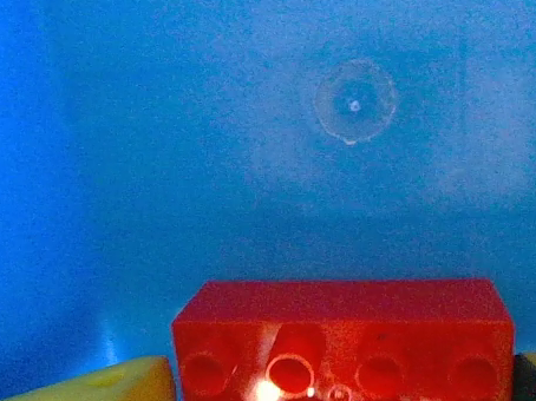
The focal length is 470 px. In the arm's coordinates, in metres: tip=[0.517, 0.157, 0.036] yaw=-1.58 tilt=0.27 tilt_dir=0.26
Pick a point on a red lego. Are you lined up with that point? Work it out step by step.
Red lego: pixel (384, 374)
Where the gripper would land: (340, 380)
Offset right in the image ~ 0.009 m
Offset up in the image ~ 0.008 m
Image right, in the arm's axes = (cos(yaw), sin(yaw)) = (cos(-1.58), sin(-1.58)) = (-0.009, -1.000)
Image up, in the arm's axes = (-sin(yaw), cos(yaw)) = (1.000, -0.009)
Move = offset right * image right + offset up * image up = 0.009 * (-0.009, -1.000) + 0.008 * (1.000, -0.009) = (0.008, -0.009) m
Target = tip + move = (0.517, 0.157) + (0.008, -0.009) = (0.525, 0.148) m
Distance to move = sqrt(0.008**2 + (-0.009)**2) = 0.012 m
Lined up (within 0.02 m)? 0.012 < 0.02, so yes
